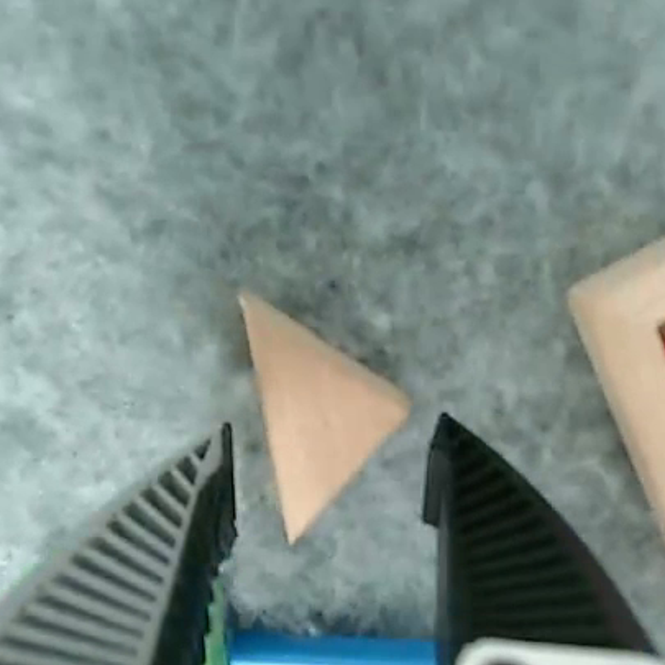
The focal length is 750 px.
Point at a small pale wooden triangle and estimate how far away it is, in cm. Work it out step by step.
Location: (332, 411)
Endpoints: (264, 418), (401, 391)
Span in the image = √((401 - 264)² + (418 - 391)²) = 140 px
True span ≈ 2.4 cm
Depth = focal length × true span / span in the image = 750 × 2.4 / 140 = 12.9 cm
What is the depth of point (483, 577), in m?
0.089
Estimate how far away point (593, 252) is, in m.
0.120
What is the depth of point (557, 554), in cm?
9.3
